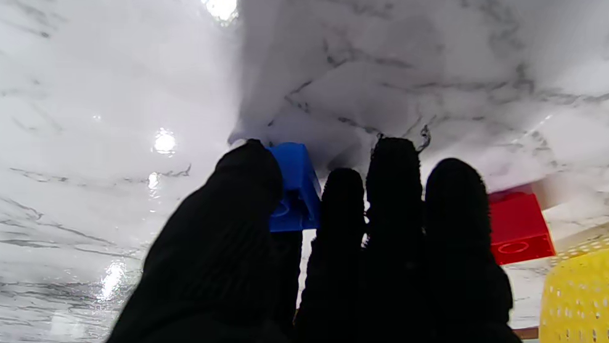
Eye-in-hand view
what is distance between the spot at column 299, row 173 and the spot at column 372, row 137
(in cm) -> 3.1 centimeters or so.
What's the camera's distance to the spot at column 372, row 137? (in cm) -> Close to 12.4 centimeters.
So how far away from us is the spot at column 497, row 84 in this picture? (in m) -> Its depth is about 0.101 meters.
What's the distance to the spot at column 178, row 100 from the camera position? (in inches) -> It's about 4.5 inches away.
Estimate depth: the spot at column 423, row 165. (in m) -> Close to 0.137 meters.
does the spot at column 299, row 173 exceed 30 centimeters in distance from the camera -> Nope
